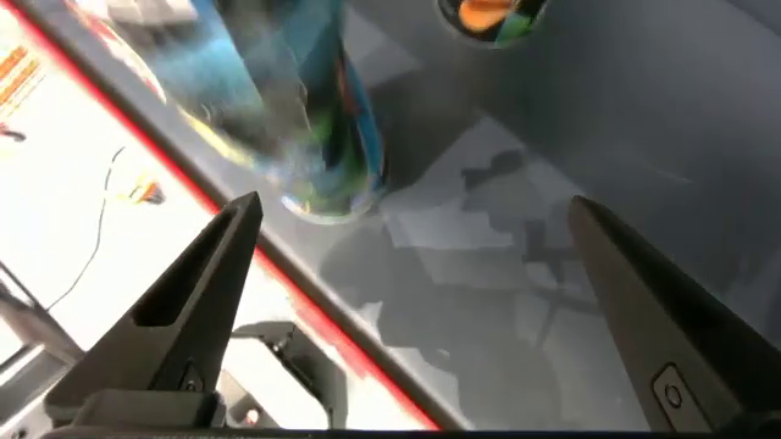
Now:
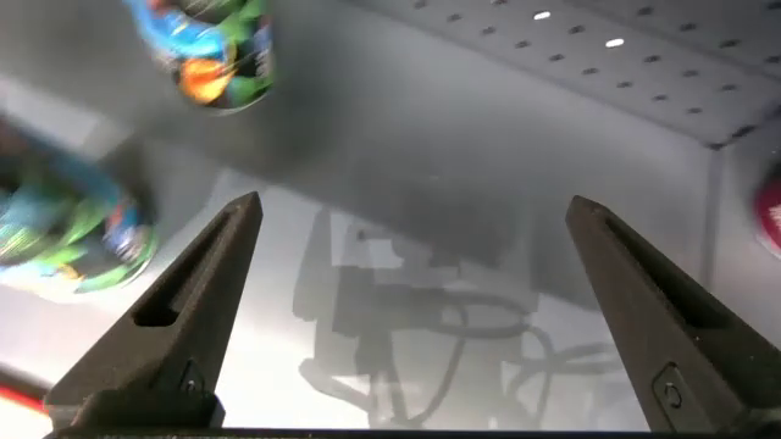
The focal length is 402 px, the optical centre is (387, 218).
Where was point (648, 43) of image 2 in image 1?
out of view
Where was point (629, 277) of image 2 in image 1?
on the gripper
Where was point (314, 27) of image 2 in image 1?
out of view
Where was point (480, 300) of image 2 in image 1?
hidden
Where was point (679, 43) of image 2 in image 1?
out of view
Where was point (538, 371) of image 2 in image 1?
hidden
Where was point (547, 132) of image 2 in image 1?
out of view
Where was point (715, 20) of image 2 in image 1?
out of view
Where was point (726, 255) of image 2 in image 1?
out of view
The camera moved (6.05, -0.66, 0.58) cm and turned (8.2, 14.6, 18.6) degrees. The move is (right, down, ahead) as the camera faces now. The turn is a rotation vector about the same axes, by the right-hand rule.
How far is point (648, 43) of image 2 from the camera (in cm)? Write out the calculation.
Match in image 1: out of view, so can't triangulate
Depth by eye ≈ 24.9 cm
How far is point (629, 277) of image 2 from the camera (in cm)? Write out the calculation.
Match in image 1: it moves with the camera, so can't triangulate
Depth by eye ≈ 9.3 cm
